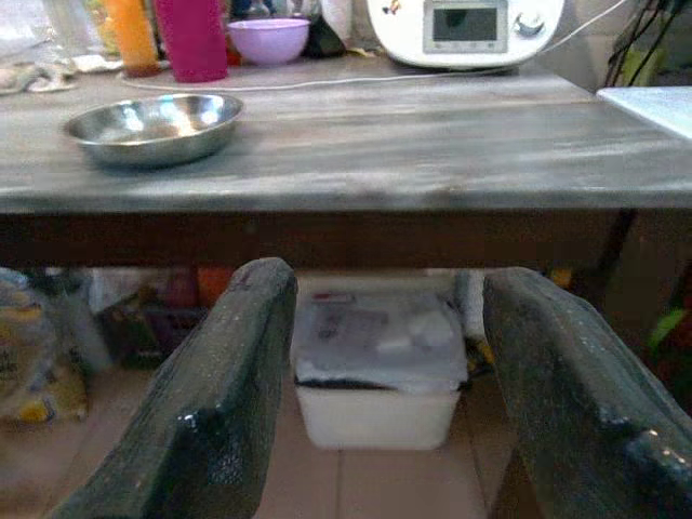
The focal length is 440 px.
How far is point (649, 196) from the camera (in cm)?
31.6
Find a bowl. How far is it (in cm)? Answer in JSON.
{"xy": [154, 125], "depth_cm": 43.0}
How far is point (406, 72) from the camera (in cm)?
66.9
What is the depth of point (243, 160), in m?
0.38
